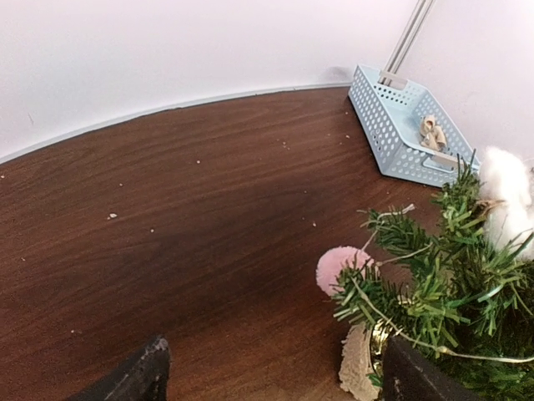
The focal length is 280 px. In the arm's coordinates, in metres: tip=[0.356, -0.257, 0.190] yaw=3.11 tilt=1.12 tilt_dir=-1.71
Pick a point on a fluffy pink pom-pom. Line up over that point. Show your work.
Fluffy pink pom-pom: at (332, 262)
Going straight down, the gripper lands at: (234, 382)
Error right in the picture ≈ 0.106 m
Error up in the picture ≈ 0.140 m
Picture right, in the arm's axes = (cos(yaw), sin(yaw)) = (cos(3.11), sin(3.11)) = (-1.000, 0.032)
Picture up, in the arm's axes = (-sin(yaw), cos(yaw)) = (-0.032, -1.000)
Move = error right · picture right + error up · picture up = 0.106 · (-1.000, 0.032) + 0.140 · (-0.032, -1.000) = (-0.110, -0.137) m
New position = tip + move = (0.356, -0.257) + (-0.110, -0.137) = (0.246, -0.394) m
Distance to move = √((-0.110)² + (-0.137)²) = 0.176 m
Lined up before the move (within 0.02 m)? 0.176 ≥ 0.02, so no
